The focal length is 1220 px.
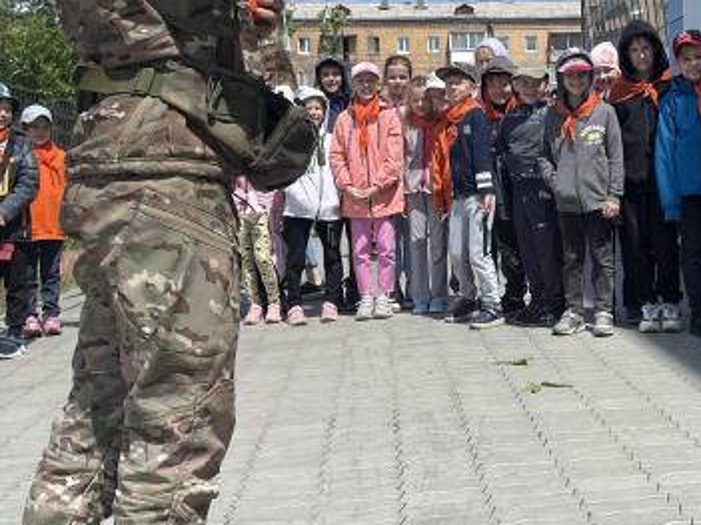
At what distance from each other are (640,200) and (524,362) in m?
1.98

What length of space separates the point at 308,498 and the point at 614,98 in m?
5.41

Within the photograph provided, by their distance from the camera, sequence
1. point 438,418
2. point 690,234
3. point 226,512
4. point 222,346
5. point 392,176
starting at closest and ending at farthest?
point 222,346
point 226,512
point 438,418
point 690,234
point 392,176

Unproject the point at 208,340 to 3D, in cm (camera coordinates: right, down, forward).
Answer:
(-32, 18, 287)

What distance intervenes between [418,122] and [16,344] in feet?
12.5

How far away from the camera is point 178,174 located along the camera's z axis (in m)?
2.89

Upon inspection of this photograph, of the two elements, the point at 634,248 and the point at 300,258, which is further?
the point at 300,258

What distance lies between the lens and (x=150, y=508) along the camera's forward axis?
284cm

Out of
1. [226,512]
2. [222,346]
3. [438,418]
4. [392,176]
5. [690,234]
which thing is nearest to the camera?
[222,346]

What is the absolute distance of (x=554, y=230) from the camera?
9726 mm

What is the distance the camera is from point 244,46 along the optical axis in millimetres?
3142

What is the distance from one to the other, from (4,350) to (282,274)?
2713 millimetres

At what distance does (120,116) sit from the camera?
9.46 ft

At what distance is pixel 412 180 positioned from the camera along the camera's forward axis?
35.7 ft

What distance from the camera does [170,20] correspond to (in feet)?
9.50

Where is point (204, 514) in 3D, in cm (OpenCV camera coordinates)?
(-33, 58, 292)

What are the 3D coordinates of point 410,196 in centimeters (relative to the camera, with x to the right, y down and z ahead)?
(54, -59, 1099)

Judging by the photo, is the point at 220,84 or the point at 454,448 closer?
the point at 220,84

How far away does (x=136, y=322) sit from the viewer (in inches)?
112

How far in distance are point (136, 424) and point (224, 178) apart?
1.98 ft

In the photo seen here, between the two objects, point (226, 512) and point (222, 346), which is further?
point (226, 512)

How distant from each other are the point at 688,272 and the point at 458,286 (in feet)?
8.10

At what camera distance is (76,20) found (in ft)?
9.54
